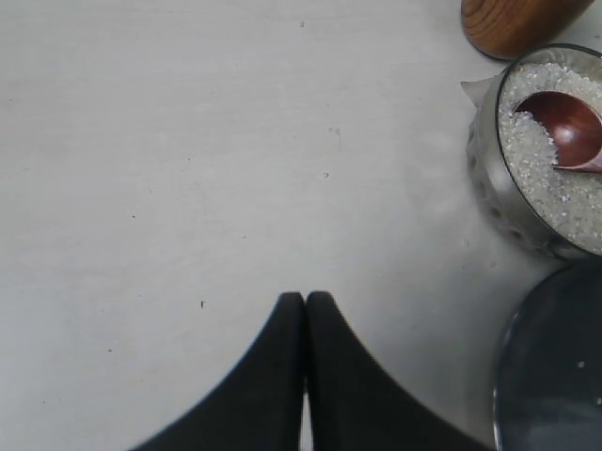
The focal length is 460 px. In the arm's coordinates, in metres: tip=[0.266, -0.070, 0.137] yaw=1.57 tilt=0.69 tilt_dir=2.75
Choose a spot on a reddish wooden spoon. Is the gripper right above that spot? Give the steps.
Reddish wooden spoon: at (574, 124)
Spot straight below the gripper: (221, 331)
Error right in the image ≈ 0.213 m
Error up in the image ≈ 0.129 m
Image right, in the arm's axes = (cos(yaw), sin(yaw)) = (cos(1.57), sin(1.57)) = (0.001, 1.000)
Image up, in the arm's axes = (-sin(yaw), cos(yaw)) = (-1.000, 0.001)
Move = error right × image right + error up × image up = 0.213 × (0.001, 1.000) + 0.129 × (-1.000, 0.001) = (-0.129, 0.213) m
Goal = tip + move = (0.266, -0.070) + (-0.129, 0.213) = (0.137, 0.143) m
Length of the move = √((-0.129)² + 0.213²) = 0.249 m
Lined up (within 0.02 m)? 0.249 ≥ 0.02, so no
